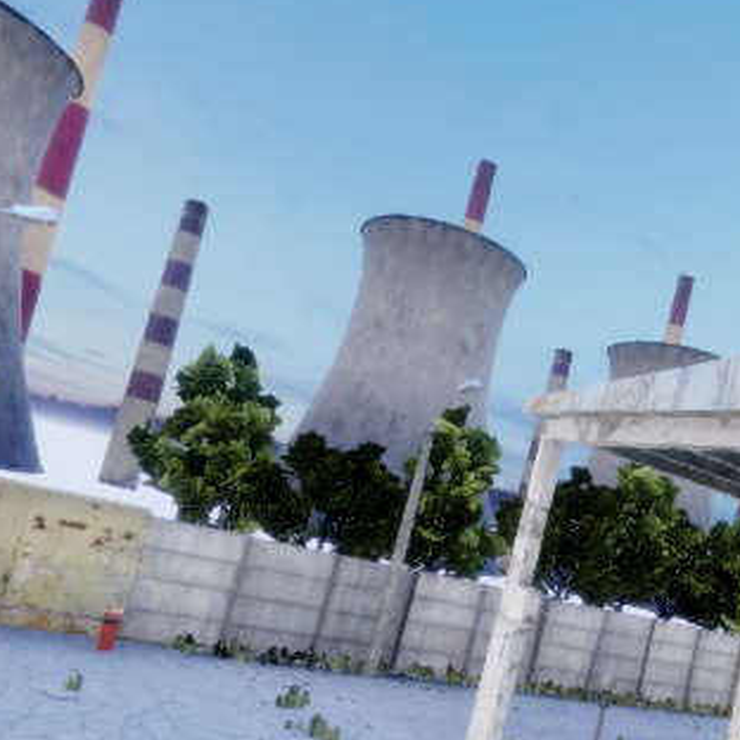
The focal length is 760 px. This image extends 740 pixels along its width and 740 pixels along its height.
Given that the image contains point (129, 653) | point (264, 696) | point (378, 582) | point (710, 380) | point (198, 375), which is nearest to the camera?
point (710, 380)

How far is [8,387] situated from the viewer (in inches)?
3449

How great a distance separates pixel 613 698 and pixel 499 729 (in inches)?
738

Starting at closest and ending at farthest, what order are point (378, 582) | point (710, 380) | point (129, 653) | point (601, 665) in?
1. point (710, 380)
2. point (129, 653)
3. point (378, 582)
4. point (601, 665)

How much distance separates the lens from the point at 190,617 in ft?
78.2

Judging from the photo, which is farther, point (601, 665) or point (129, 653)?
point (601, 665)

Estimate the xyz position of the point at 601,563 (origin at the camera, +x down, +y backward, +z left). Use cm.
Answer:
(879, -3200, -1041)

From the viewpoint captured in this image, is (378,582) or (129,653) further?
(378,582)

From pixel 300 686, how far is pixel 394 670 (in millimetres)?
5651

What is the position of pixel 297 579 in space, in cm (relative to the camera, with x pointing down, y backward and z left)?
(707, -2498, 225)

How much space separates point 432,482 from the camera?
3105 cm

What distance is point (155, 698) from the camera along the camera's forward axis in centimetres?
1811

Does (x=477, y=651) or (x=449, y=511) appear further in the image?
(x=449, y=511)

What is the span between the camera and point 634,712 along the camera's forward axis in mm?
27842

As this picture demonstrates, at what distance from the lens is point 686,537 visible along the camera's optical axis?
3338cm

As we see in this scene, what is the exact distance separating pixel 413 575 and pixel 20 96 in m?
80.8

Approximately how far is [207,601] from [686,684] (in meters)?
21.8

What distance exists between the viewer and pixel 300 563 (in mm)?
25032

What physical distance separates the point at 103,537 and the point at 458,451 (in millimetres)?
13946

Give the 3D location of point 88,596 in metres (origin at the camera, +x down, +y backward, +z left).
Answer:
(6.76, -22.91, 7.91)

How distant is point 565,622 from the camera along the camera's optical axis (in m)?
28.7

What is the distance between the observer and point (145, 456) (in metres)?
38.0

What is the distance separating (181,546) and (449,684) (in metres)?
10.5
